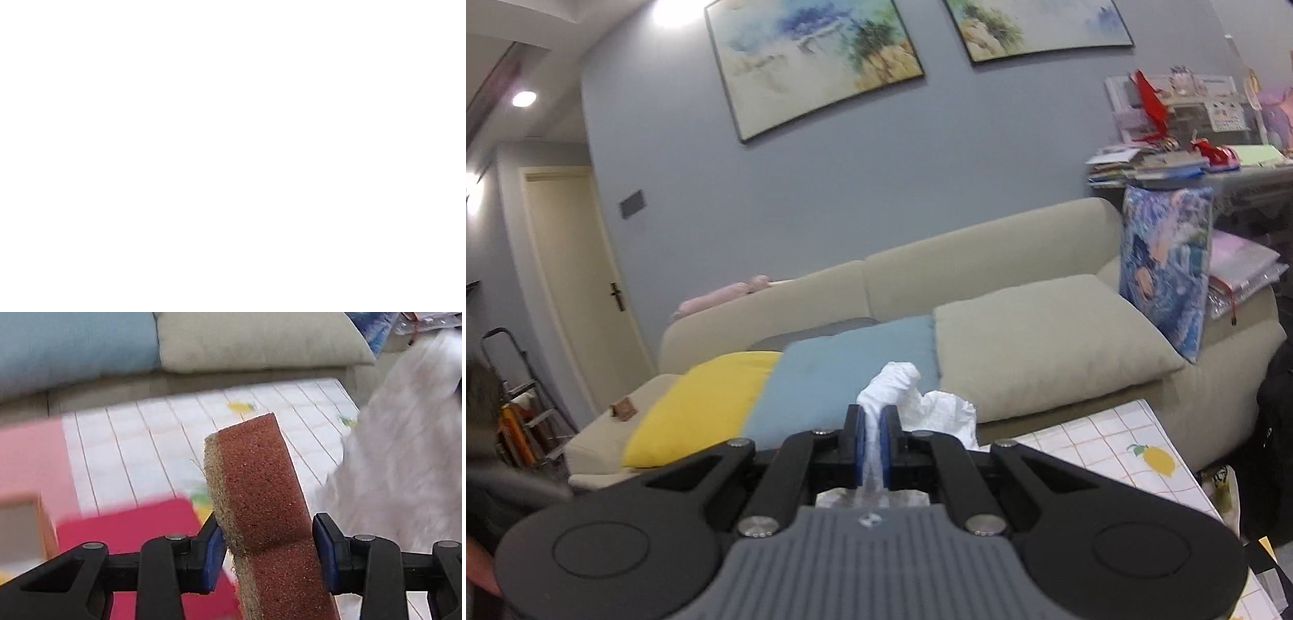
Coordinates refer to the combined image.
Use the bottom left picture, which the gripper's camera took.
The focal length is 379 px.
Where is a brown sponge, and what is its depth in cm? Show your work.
Position in the image: (259, 499)
Edges: (226, 541), (310, 517)
Apparent size = sqrt((310 - 226)^2 + (541 - 517)^2) = 87 px
Physical size ≈ 3.0 cm
Depth = focal length * physical size / apparent size = 379 * 3.0 / 87 = 13.1 cm
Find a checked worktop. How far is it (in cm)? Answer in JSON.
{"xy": [181, 438], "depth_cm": 52.4}
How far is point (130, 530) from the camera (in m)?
0.27
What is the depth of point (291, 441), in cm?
57.7
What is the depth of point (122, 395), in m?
0.58
